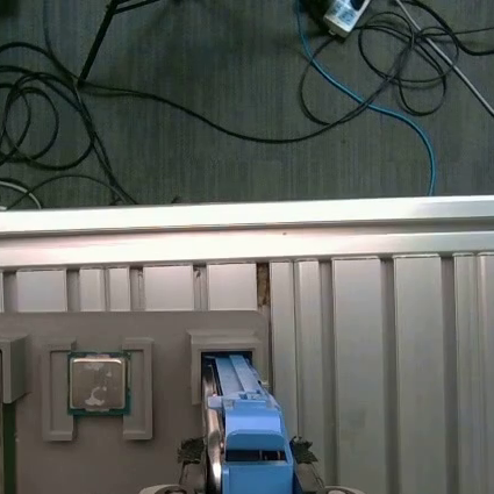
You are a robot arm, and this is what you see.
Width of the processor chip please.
1.4 in.
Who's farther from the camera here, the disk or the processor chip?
The processor chip.
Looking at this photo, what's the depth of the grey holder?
11.1 in.
